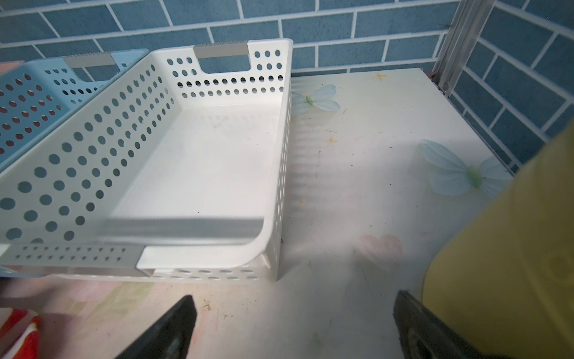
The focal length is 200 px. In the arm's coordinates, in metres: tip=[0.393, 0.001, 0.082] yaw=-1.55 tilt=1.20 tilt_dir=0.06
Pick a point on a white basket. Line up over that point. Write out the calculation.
White basket: at (92, 149)
Where the gripper would land: (298, 330)
Offset right in the picture ≈ -0.210 m
Offset up in the picture ≈ 0.139 m
Picture right, in the arm's axes = (cos(yaw), sin(yaw)) = (cos(-1.55), sin(-1.55)) = (0.021, -1.000)
Picture up, in the arm's axes = (-sin(yaw), cos(yaw)) = (1.000, 0.021)
Move = offset right · picture right + offset up · picture up = -0.210 · (0.021, -1.000) + 0.139 · (1.000, 0.021) = (0.135, 0.213) m
Goal = tip + move = (0.393, 0.001) + (0.135, 0.213) = (0.528, 0.214) m
Distance to move = √(0.135² + 0.213²) = 0.252 m
Lined up already (within 0.02 m)? 0.252 ≥ 0.02, so no
